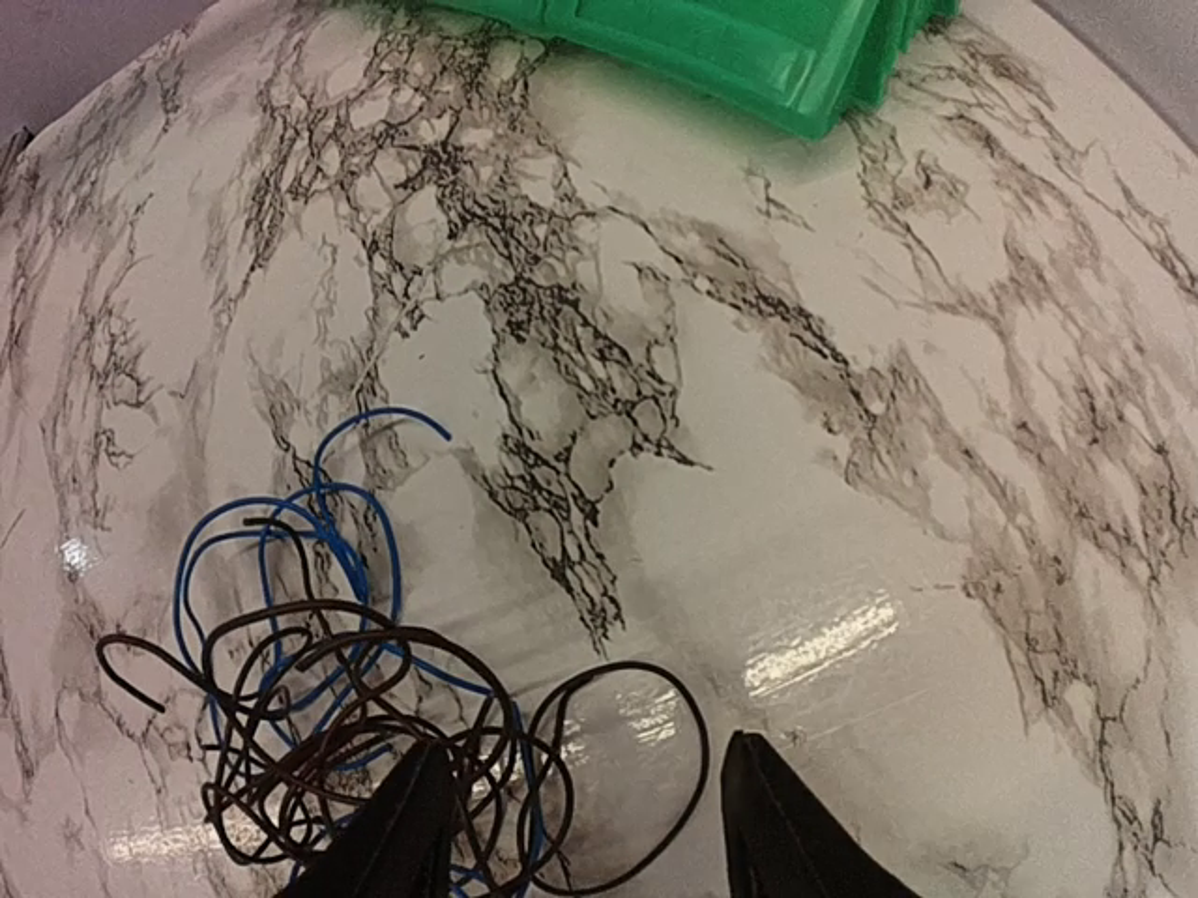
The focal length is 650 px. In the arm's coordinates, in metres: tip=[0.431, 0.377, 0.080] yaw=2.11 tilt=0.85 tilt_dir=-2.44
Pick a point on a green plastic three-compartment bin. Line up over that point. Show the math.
Green plastic three-compartment bin: at (796, 64)
Where the gripper would land: (635, 739)
Gap right in the image ≈ 0.064 m
Gap up in the image ≈ 0.188 m
Image right, in the arm's axes = (cos(yaw), sin(yaw)) = (cos(2.11), sin(2.11)) = (-0.513, 0.858)
Image up, in the arm's axes = (-sin(yaw), cos(yaw)) = (-0.858, -0.513)
Move = gap right × image right + gap up × image up = 0.064 × (-0.513, 0.858) + 0.188 × (-0.858, -0.513) = (-0.194, -0.042) m
Goal = tip + move = (0.431, 0.377) + (-0.194, -0.042) = (0.237, 0.335) m
Length of the move = √((-0.194)² + (-0.042)²) = 0.198 m
Already lined up (within 0.02 m)? 0.198 ≥ 0.02, so no
